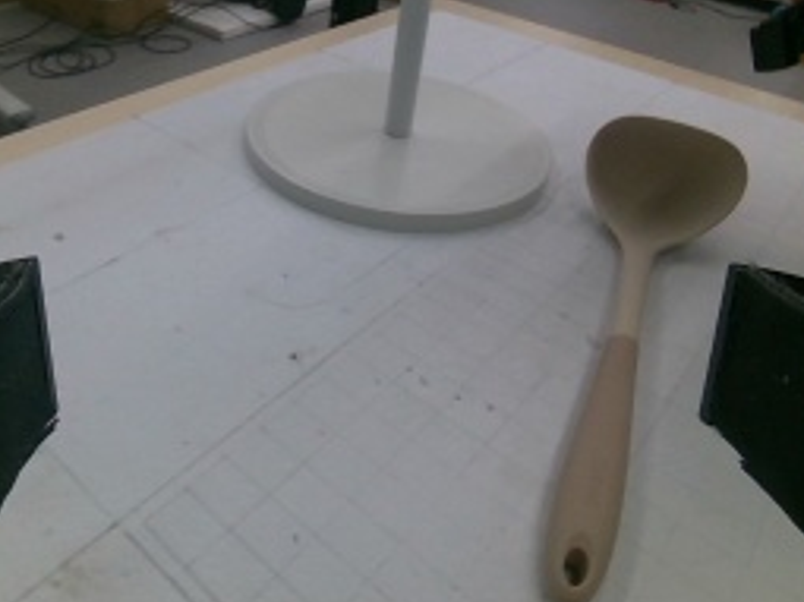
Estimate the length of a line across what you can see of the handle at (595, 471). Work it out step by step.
Actual size ≈ 2.4 cm
Edge pixels: (562, 466), (627, 477)
Apparent size = √((627 - 562)² + (477 - 466)²) = 66 px
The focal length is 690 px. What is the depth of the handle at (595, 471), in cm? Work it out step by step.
Distance from the camera = focal length × actual size / apparent size = 690 × 2.4 / 66 = 25.1 cm
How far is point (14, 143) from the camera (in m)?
0.461
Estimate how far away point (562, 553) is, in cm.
23.0
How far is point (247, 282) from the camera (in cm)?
35.7
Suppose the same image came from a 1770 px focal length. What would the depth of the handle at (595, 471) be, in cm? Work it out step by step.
Distance from the camera = focal length × actual size / apparent size = 1770 × 2.4 / 66 = 64.4 cm
